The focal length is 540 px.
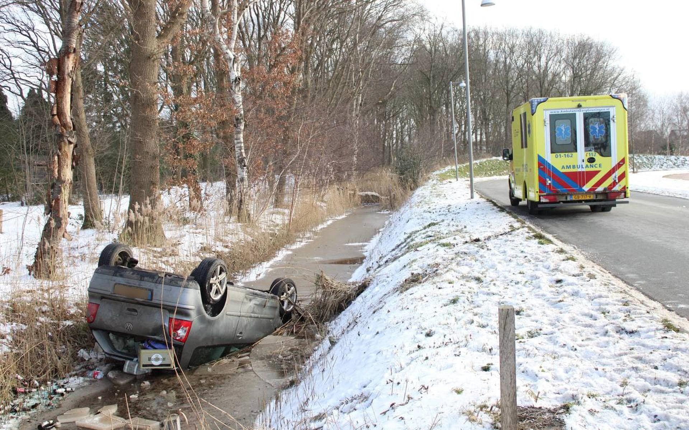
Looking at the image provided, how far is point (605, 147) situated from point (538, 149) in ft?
5.18

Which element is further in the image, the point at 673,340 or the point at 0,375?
the point at 0,375

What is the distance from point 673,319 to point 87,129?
1589 cm

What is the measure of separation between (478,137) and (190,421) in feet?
217

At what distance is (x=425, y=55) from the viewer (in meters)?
55.2

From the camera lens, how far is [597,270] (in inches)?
287

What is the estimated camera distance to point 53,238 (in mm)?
8398

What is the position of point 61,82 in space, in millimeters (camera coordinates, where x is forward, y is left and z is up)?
(8586, 4501, 2109)

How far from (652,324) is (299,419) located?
3.31m

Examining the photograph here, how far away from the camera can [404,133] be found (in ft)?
210

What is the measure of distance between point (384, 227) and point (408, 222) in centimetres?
492

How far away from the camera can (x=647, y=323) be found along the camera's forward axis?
4.99 m

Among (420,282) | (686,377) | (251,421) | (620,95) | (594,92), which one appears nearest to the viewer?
(686,377)

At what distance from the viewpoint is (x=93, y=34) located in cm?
1775

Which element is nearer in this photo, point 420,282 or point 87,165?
point 420,282

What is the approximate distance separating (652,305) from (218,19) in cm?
1386

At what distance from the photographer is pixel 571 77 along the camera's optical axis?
61125 mm

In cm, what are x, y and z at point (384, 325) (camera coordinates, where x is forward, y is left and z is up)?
(618, -45, -126)

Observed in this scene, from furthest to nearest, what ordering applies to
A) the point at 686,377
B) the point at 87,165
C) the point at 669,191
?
the point at 669,191 > the point at 87,165 > the point at 686,377

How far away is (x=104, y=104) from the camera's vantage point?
76.2 feet

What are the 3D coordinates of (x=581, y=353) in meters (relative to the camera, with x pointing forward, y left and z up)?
(4.49, -1.97, -1.15)

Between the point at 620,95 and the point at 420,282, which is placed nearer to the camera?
the point at 420,282

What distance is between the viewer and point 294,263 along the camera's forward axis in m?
13.8
